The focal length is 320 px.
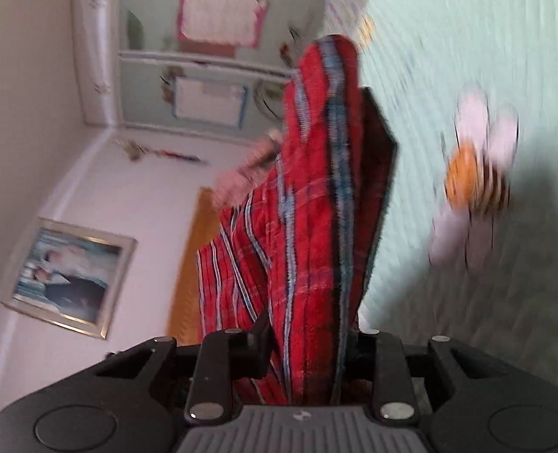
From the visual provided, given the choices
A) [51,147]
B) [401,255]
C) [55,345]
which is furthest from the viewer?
[51,147]

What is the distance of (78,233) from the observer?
1984mm

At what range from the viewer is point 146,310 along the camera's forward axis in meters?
1.81

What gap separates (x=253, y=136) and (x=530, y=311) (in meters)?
2.76

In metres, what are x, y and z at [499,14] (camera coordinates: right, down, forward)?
(0.160, -0.164, 0.162)

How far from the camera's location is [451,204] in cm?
22.3

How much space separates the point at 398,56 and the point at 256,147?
1364 millimetres

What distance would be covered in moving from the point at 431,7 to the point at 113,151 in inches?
107.87

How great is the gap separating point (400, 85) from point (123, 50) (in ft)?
8.38

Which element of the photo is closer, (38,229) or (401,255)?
(401,255)

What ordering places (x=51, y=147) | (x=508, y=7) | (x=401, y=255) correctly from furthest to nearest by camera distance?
(x=51, y=147) > (x=401, y=255) > (x=508, y=7)

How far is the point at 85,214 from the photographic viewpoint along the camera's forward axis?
2.08m

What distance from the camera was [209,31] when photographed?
6.580 feet

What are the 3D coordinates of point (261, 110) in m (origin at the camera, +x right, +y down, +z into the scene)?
(-0.150, -0.945, 2.522)

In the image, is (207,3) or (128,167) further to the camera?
(128,167)

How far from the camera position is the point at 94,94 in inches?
93.28

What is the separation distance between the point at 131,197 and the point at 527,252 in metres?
2.45

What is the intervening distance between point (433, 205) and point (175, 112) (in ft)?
8.87

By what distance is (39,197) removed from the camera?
80.49 inches

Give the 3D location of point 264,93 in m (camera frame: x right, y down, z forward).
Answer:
(-0.124, -1.045, 2.399)

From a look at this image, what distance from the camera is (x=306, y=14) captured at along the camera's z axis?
6.151 feet

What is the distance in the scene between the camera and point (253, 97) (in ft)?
7.97

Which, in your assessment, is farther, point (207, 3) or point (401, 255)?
point (207, 3)
